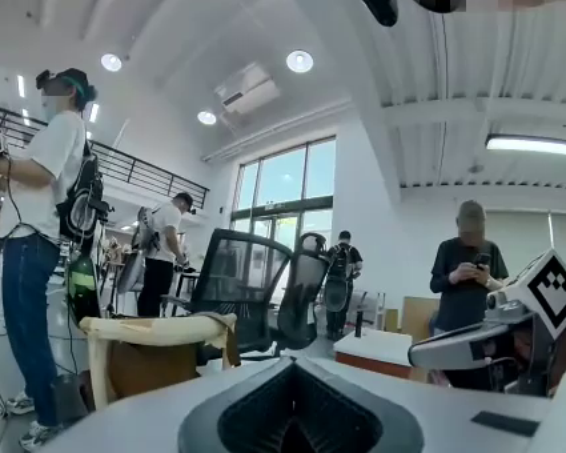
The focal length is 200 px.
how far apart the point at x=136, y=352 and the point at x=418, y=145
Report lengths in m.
Measured in 3D, the distance from the point at x=136, y=352 to the point at x=418, y=145 is 3.20 m.
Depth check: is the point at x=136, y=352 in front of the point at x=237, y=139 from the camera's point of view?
yes
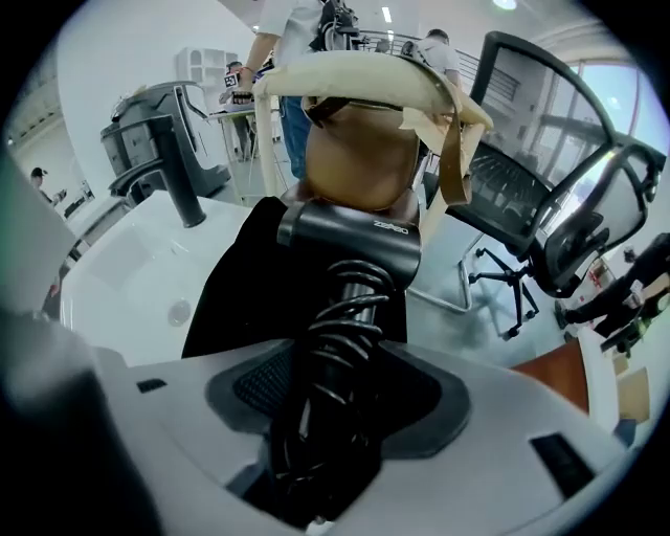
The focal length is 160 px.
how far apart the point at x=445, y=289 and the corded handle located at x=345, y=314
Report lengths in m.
Measured in 3D, the distance from the point at x=445, y=289 to the corded handle located at x=345, y=314 is 0.91 m.
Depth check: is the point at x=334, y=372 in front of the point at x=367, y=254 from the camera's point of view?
yes
